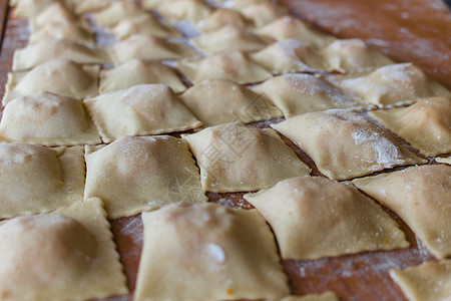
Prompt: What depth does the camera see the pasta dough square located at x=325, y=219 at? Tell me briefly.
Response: Depth: 24.3 cm.

